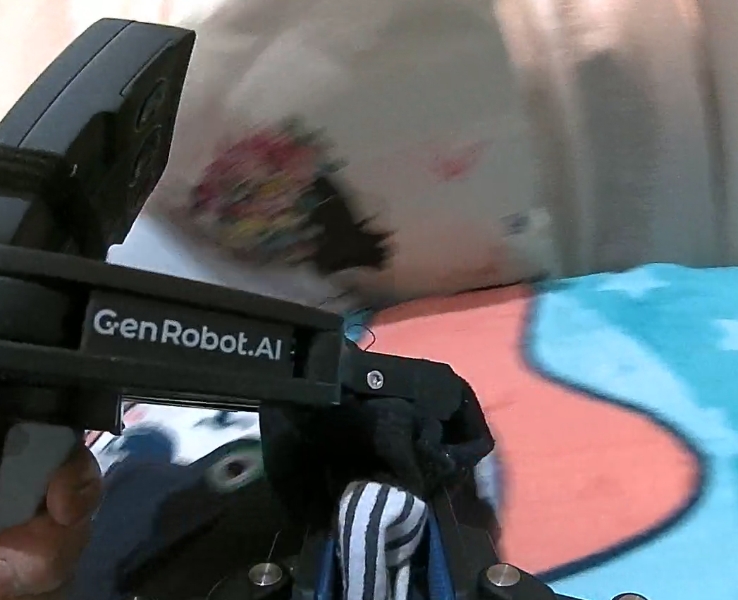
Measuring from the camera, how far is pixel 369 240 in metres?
0.313

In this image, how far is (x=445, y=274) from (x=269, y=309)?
0.912 ft

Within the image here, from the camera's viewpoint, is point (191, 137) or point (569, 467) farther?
point (191, 137)

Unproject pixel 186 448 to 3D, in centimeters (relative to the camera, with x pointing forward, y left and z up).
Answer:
(27.6, 13.1, -10.1)

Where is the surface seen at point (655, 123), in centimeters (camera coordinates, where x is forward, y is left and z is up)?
(27.5, -22.5, 15.5)

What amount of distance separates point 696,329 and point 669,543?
0.170 meters

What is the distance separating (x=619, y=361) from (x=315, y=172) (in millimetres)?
228

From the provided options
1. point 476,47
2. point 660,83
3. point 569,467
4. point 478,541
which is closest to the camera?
point 478,541

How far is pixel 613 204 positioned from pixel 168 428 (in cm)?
40.5

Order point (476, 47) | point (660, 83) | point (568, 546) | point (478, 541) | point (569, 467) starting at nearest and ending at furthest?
point (478, 541) → point (568, 546) → point (569, 467) → point (476, 47) → point (660, 83)

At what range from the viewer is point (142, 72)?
91mm

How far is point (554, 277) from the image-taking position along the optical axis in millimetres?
345

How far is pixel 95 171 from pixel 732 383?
0.312 metres

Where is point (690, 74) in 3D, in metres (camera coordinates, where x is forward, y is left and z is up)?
(0.240, -0.248, 0.196)

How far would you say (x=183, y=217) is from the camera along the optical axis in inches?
13.36

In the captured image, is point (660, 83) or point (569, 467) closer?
point (569, 467)

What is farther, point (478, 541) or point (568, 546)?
point (568, 546)

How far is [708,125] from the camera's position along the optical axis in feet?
0.838

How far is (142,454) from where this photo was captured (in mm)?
285

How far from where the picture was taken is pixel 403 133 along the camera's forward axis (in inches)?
10.01

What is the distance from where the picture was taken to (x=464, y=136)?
25.6cm

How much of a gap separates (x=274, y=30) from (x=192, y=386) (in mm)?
243

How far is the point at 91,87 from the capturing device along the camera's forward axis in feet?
0.269
